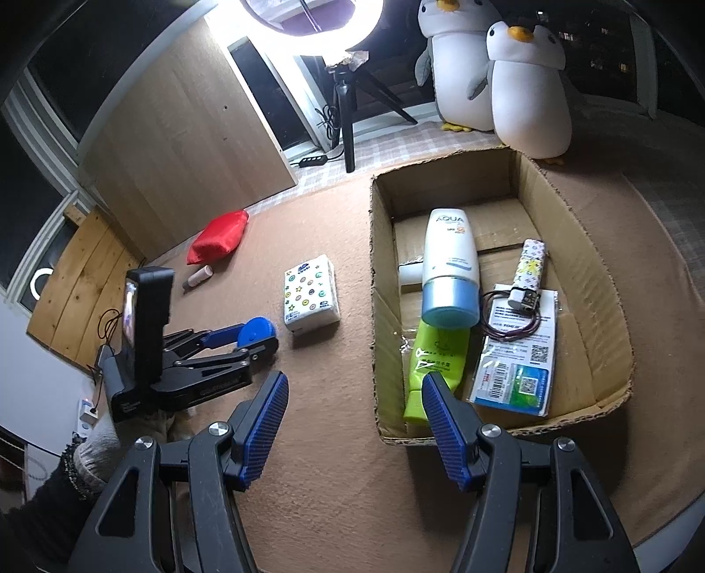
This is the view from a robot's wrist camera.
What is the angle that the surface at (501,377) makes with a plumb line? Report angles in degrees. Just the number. 84
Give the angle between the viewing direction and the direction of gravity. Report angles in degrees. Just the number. 42
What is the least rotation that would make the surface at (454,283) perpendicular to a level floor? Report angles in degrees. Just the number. 78
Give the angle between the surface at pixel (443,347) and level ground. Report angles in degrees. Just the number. 12
